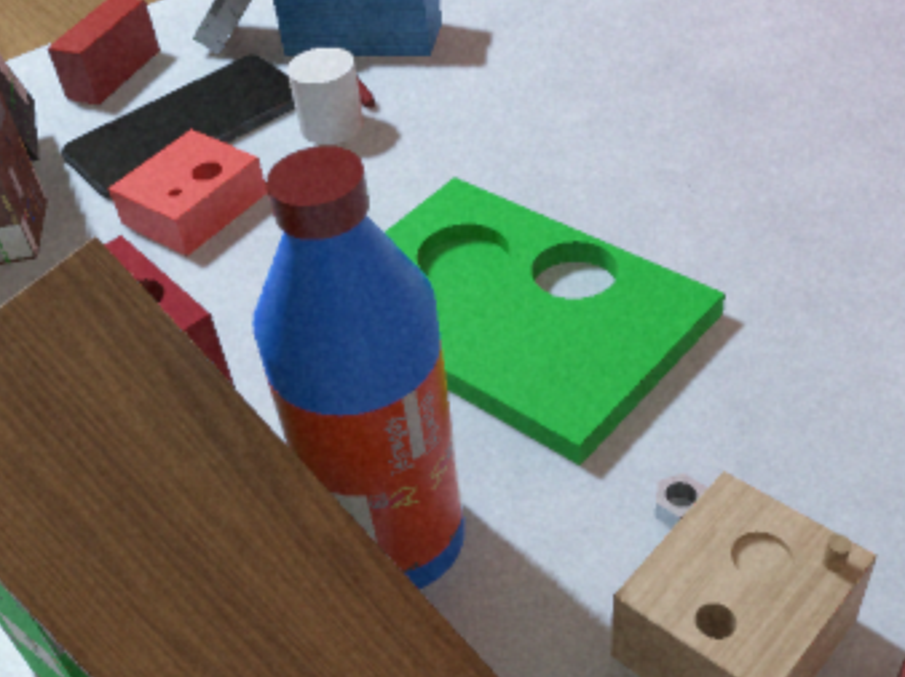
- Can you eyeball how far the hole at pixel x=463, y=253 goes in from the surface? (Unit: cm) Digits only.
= 1.0
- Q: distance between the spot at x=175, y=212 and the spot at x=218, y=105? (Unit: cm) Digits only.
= 13.4
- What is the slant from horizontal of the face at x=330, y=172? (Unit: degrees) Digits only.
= 0
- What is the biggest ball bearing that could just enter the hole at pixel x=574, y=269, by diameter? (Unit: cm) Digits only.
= 4.2
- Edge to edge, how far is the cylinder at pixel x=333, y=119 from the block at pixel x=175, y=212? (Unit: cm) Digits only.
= 5.2
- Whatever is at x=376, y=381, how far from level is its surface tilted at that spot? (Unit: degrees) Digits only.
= 89
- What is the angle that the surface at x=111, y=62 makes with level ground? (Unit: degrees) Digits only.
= 90
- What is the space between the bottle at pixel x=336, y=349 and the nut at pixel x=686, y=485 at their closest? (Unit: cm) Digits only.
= 7.7
